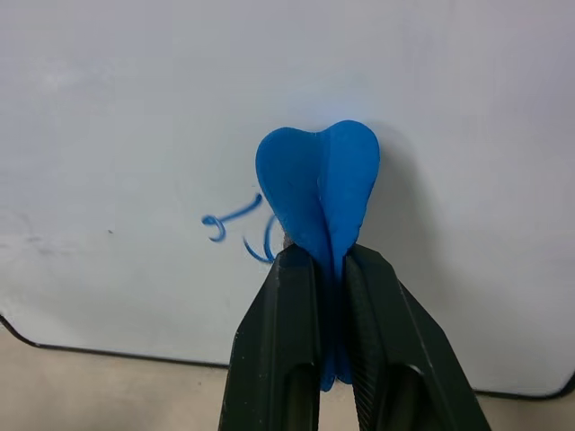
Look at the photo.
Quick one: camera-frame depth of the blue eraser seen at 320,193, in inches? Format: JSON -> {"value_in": 3.8}
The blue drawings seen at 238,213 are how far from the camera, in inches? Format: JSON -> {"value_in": 5.0}
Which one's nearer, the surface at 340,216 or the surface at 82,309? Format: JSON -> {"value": "surface at 340,216"}
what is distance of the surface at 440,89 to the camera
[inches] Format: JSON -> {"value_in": 3.5}
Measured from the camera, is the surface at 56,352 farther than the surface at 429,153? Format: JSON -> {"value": true}
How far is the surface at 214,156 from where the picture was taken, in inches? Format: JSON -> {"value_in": 4.5}
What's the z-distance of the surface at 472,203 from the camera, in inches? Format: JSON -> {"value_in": 4.2}
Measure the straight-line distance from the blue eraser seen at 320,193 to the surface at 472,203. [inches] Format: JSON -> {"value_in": 1.9}
